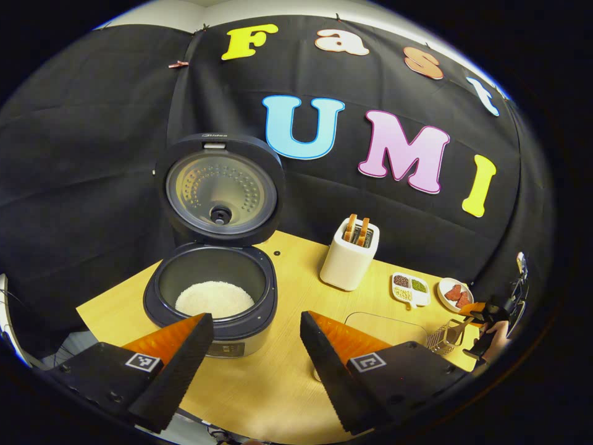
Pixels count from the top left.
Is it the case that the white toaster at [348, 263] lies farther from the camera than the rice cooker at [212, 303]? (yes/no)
Yes.
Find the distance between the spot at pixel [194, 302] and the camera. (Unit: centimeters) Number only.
32
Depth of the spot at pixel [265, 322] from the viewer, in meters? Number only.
0.24
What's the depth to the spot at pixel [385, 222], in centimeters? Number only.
71
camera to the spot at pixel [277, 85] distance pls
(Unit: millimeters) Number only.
618
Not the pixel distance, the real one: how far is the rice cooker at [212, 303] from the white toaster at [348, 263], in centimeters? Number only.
34
